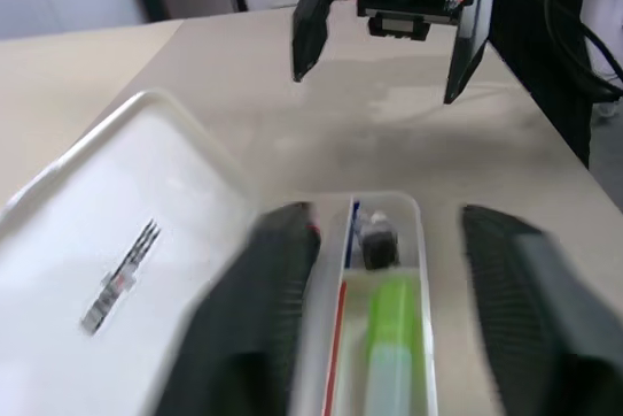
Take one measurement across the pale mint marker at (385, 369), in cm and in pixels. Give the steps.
Real span ≈ 1.7 cm
Edge pixels: (368, 368), (411, 371)
Span in the image = √((411 − 368)² + (371 − 368)²) = 43 px
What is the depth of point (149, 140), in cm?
22.5
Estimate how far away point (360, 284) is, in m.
0.227
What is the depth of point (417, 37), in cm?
30.2
